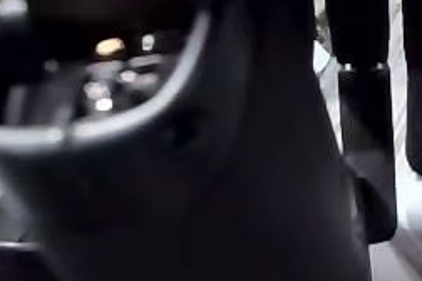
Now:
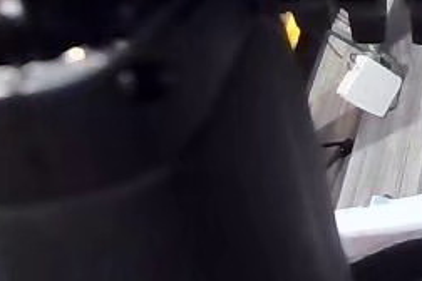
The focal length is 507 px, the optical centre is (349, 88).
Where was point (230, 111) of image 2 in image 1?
on the gripper
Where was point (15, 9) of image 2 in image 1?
on the gripper
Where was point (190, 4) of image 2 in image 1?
on the gripper
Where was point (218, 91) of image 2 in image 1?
on the gripper
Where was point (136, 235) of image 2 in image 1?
on the gripper
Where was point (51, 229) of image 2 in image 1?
on the gripper
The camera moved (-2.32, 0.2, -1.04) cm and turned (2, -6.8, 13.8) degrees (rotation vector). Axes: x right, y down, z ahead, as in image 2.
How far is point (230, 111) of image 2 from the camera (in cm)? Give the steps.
Same point in image 1: it moves with the camera, so can't triangulate
Estimated depth: about 5.6 cm
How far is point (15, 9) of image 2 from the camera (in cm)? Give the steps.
Same point in image 1: it moves with the camera, so can't triangulate
Estimated depth: about 5.4 cm
